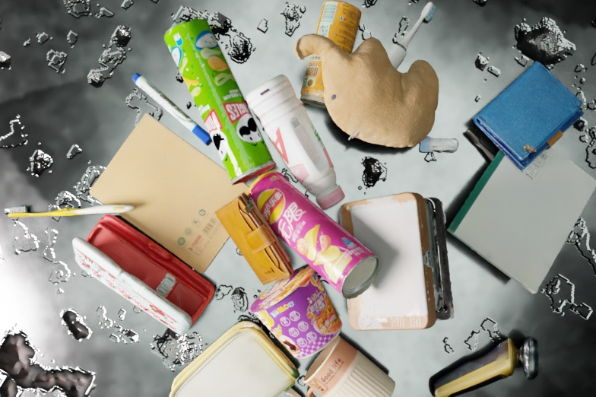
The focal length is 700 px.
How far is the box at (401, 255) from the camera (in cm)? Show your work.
Opposite edges: (399, 193), (399, 329)
True size parallel to the image plane ≈ 18.6 cm
Size in pixels = 329 - 193 = 136 px
Distance = focal length * true size / size in pixels = 700 * 18.6 / 136 = 95.7 cm
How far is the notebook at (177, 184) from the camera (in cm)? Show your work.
Opposite edges: (114, 156), (228, 237)
True size parallel to the image plane ≈ 20.7 cm
Size in pixels = sqrt((228 - 114)^2 + (237 - 156)^2) = 140 px
Distance = focal length * true size / size in pixels = 700 * 20.7 / 140 = 103.5 cm
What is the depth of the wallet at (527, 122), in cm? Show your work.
Opposite edges: (497, 146), (561, 82)
True size parallel to the image plane ≈ 13.1 cm
Size in pixels = sqrt((561 - 497)^2 + (146 - 82)^2) = 91 px
Distance = focal length * true size / size in pixels = 700 * 13.1 / 91 = 100.8 cm
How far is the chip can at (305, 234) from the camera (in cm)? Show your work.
Opposite edges: (252, 182), (370, 285)
True size parallel to the image plane ≈ 21.3 cm
Size in pixels = sqrt((370 - 252)^2 + (285 - 182)^2) = 157 px
Distance = focal length * true size / size in pixels = 700 * 21.3 / 157 = 95.0 cm
